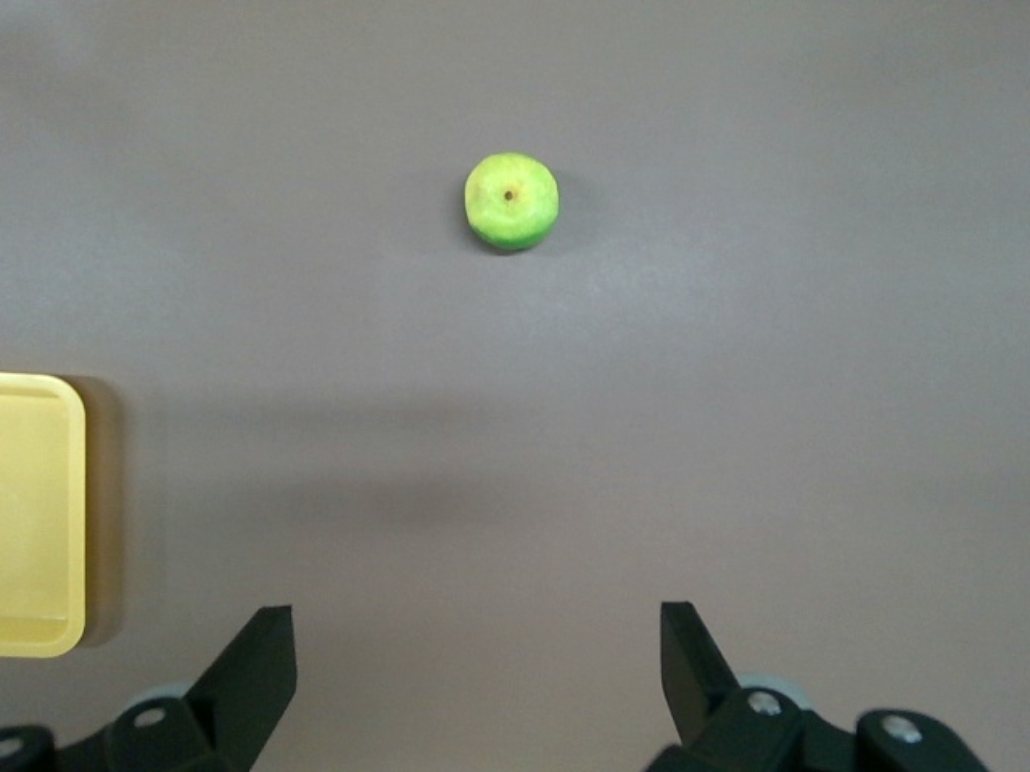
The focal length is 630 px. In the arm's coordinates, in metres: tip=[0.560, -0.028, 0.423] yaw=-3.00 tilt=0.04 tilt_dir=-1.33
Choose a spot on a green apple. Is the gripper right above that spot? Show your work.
Green apple: pixel (509, 192)
Where the gripper would land: (504, 416)
Gap right in the image ≈ 0.007 m
Gap up in the image ≈ 0.192 m
Image right, in the arm's axes = (cos(yaw), sin(yaw)) = (cos(-3.00), sin(-3.00)) = (-0.990, -0.141)
Image up, in the arm's axes = (-sin(yaw), cos(yaw)) = (0.141, -0.990)
Move = gap right × image right + gap up × image up = 0.007 × (-0.990, -0.141) + 0.192 × (0.141, -0.990) = (0.020, -0.191) m
Goal = tip + move = (0.560, -0.028) + (0.020, -0.191) = (0.580, -0.219) m
Distance to move = √(0.020² + (-0.191)²) = 0.192 m
Lined up (within 0.02 m)? 0.192 ≥ 0.02, so no
